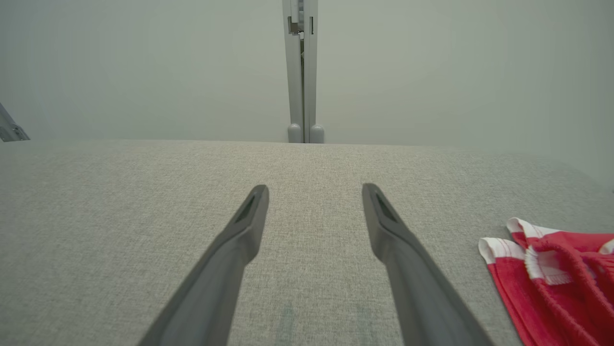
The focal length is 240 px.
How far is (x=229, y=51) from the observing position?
587 mm

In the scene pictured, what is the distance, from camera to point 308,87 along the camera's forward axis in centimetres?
62.3

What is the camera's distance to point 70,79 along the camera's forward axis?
2.158ft

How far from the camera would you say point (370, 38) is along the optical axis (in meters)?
0.54

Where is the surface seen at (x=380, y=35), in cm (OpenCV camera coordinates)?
(17.0, -31.1, 53.2)

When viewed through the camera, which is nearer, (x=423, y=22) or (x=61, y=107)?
(x=423, y=22)

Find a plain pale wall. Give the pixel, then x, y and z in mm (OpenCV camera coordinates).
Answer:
[144, 63], at (-432, -292, 618)

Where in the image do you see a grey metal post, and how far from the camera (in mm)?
(301,72), 608 mm

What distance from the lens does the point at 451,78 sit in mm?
564

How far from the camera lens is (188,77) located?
24.88 inches

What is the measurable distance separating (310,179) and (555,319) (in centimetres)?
22.1

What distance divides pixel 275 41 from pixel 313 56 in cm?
9.9

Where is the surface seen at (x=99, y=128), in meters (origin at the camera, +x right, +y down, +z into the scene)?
(-0.673, -0.145, 0.751)

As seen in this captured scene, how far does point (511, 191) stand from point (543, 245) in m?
0.13

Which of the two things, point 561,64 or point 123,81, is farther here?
point 123,81

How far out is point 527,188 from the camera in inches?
10.43

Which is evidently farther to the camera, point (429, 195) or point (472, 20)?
point (472, 20)

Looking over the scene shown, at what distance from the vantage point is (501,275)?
17.0cm

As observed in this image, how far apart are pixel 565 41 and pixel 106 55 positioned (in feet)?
3.67
